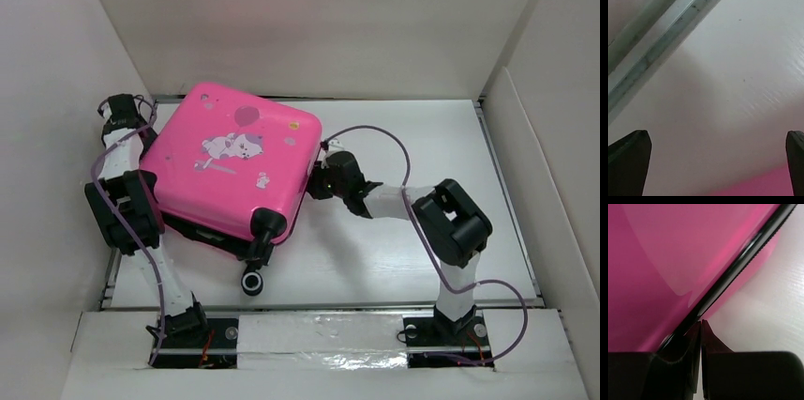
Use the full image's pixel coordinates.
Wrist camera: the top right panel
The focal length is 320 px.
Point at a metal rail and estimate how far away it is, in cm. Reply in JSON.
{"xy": [668, 31], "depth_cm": 22.6}
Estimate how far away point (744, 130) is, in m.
0.24
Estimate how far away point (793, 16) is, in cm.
22.4
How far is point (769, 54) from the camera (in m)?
0.23
